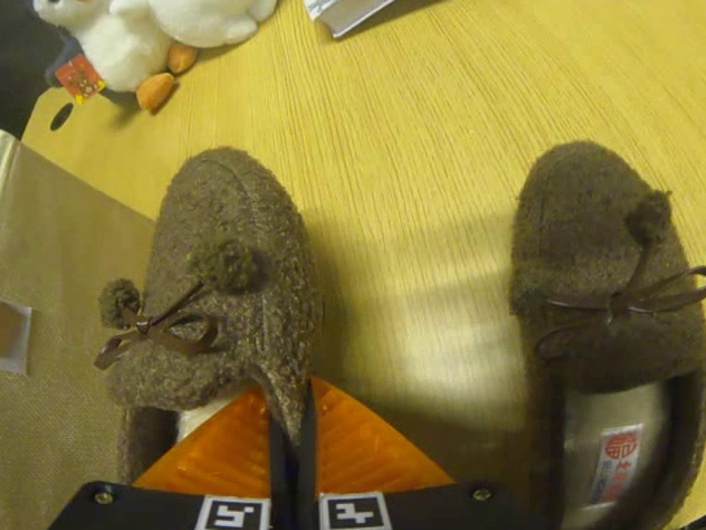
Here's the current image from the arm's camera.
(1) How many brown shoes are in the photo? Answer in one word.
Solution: Two
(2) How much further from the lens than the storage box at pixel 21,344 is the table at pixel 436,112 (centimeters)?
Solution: Roughly 13.3 cm
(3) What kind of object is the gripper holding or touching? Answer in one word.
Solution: Shoe
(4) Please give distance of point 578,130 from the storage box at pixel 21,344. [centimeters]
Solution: Roughly 35.2 cm
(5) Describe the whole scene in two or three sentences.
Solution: Two fuzzy brown slip-on shoes with bows and pom-poms lie on a light wood-grain surface, with an orange-fingered gripper at the left one. A beige box-like object is at the left edge, and white plush toys with orange feet are partly visible at the top left. Part of a silvery object shows at the top edge.
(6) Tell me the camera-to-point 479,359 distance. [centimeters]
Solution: Roughly 23.6 cm
